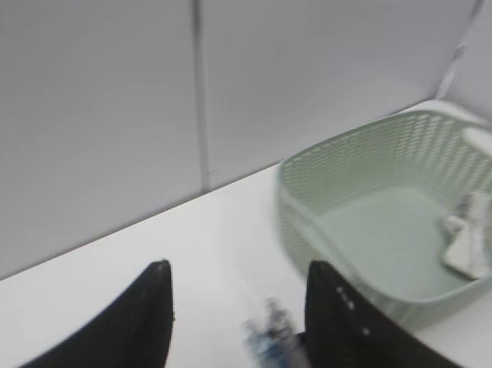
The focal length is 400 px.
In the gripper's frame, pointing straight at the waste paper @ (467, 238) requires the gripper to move down.
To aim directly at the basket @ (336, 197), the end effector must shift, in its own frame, down.
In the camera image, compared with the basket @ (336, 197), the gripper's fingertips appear lower.
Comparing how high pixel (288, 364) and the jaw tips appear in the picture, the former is lower.
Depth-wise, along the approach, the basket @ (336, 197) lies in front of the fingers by 28.4 centimetres.
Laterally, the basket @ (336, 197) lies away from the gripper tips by 10.7 centimetres to the right.
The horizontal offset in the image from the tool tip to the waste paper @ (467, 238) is 21.2 centimetres to the right.
